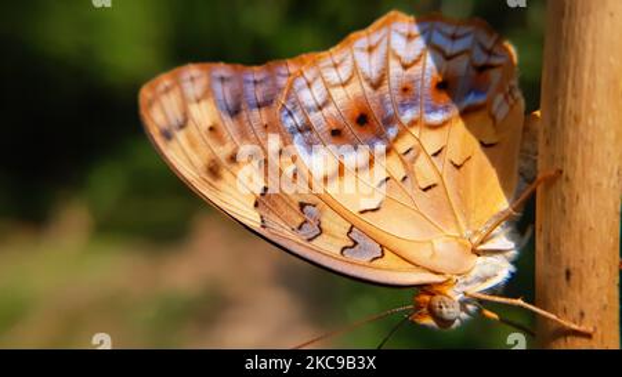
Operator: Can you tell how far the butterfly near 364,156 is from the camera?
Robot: 0.132 meters.
